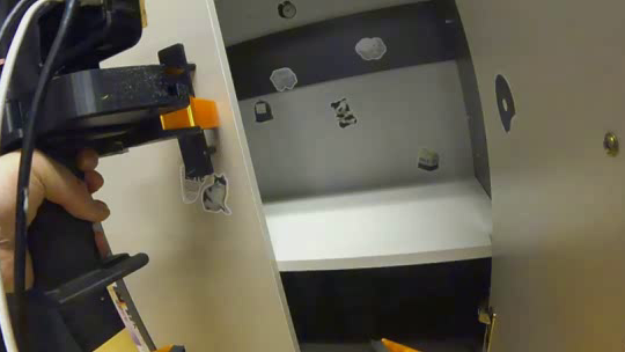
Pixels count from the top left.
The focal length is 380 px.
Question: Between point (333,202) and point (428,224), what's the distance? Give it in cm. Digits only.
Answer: 19.7

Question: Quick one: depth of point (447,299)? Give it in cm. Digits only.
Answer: 53.3

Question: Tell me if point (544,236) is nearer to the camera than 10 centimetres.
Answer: no

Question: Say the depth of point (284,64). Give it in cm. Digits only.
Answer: 61.3

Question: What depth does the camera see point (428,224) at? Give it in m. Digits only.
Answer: 0.426

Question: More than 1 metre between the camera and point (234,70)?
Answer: no

